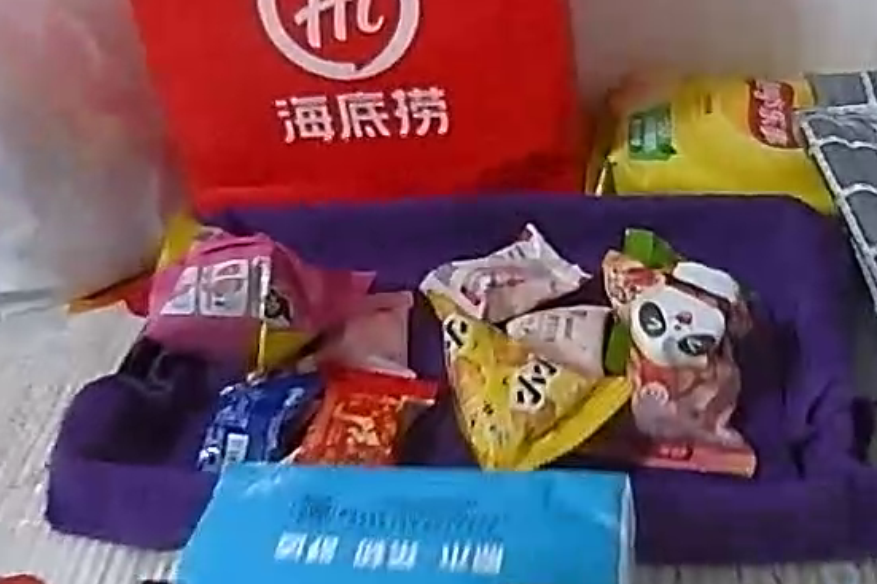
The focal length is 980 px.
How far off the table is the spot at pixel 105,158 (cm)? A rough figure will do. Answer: 8 centimetres
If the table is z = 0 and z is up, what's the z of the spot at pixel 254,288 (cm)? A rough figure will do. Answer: 8 centimetres
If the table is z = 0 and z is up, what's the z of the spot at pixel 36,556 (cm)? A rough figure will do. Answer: 0 centimetres
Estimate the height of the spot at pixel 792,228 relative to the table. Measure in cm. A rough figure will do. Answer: 3 centimetres
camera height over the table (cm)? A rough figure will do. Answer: 31 centimetres
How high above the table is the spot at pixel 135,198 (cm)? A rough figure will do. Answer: 5 centimetres
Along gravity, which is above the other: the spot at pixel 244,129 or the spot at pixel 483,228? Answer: the spot at pixel 244,129
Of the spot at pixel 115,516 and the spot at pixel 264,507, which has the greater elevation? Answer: the spot at pixel 264,507
